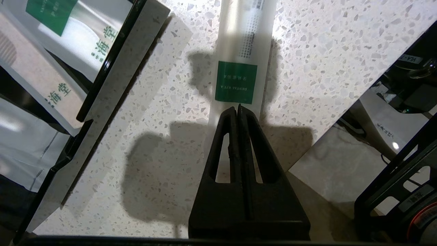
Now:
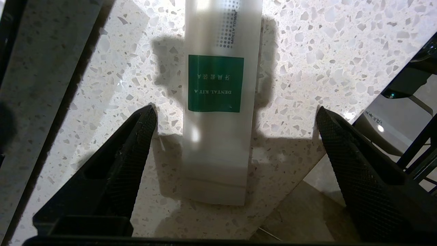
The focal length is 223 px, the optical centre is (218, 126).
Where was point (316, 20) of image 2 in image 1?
[312, 41]
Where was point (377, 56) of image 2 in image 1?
[356, 70]
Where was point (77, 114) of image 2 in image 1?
[133, 98]
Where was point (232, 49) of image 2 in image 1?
[249, 59]
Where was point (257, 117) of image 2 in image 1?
[264, 109]
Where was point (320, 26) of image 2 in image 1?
[314, 45]
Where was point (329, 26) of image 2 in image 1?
[321, 46]
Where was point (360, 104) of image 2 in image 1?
[343, 105]
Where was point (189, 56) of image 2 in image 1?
[219, 61]
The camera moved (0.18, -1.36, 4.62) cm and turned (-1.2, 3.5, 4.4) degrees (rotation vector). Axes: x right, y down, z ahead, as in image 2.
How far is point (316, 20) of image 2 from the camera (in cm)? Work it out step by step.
Match in image 1: (312, 41)
Lens distortion: small
With the camera's turn undone = (312, 41) rotated by (1.2, -3.5, -4.4) degrees = (290, 31)
Disparity in x = 290 − 316 = -26 px
Pixels from centre = 290 − 218 = 72 px
Depth = (focal length × move right − pixels from centre × move ahead) / disparity = (223 × 0.18 − 72 × 4.62) / (-26) = (40.14 − 332.64) / (-26) = -292.5 / (-26) = 11.2 cm
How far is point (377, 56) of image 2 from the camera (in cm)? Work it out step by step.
Match in image 1: (356, 70)
Lens distortion: small
With the camera's turn undone = (356, 70) rotated by (1.2, -3.5, -4.4) degrees = (334, 57)
Disparity in x = 334 − 377 = -43 px
Pixels from centre = 334 − 218 = 116 px
Depth = (focal length × move right − pixels from centre × move ahead) / disparity = (223 × 0.18 − 116 × 4.62) / (-43) = (40.14 − 535.92) / (-43) = -495.78 / (-43) = 11.5 cm
